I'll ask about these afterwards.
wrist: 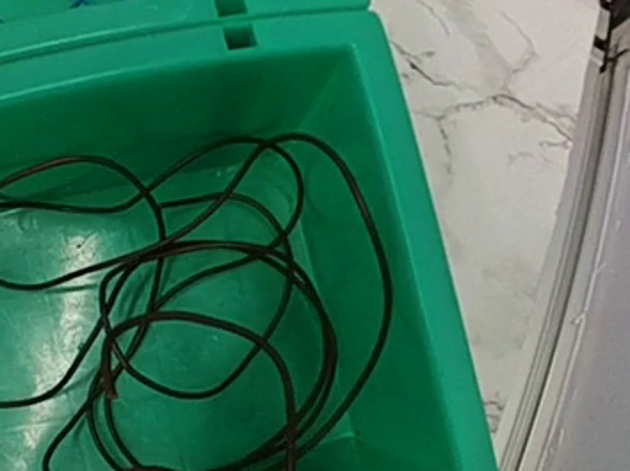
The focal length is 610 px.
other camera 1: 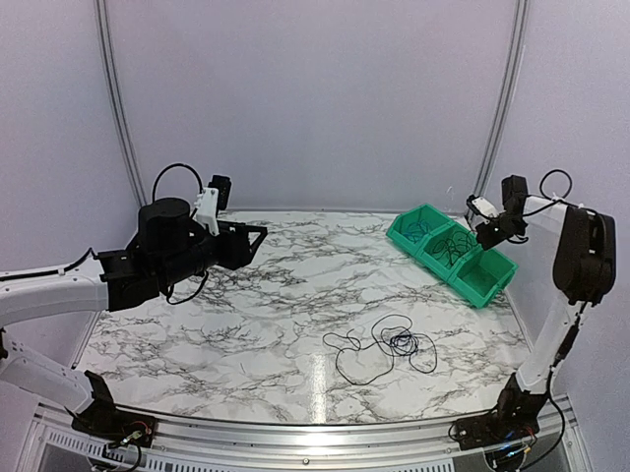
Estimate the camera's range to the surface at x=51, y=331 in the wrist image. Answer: 180 mm.
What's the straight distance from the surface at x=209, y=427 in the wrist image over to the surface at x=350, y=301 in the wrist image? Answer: 61 mm.
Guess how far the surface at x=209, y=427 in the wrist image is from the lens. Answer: 186 mm.
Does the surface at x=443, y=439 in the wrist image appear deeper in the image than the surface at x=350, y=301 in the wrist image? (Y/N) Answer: N.
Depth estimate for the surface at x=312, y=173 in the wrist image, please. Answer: 185 mm.
